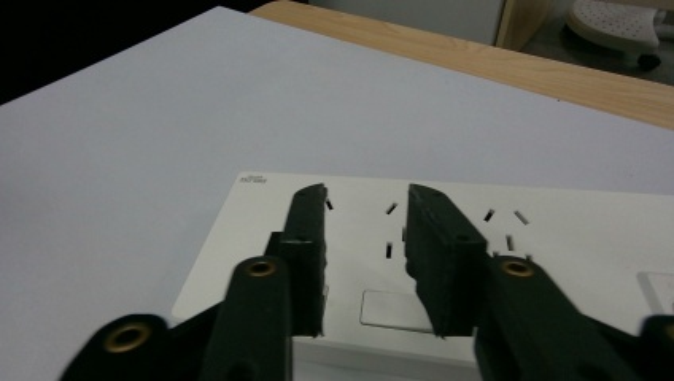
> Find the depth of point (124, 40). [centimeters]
81.7
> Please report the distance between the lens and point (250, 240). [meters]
0.160
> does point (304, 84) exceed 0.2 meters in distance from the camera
yep
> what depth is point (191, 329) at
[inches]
2.5
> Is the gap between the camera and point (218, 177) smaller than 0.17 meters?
nope
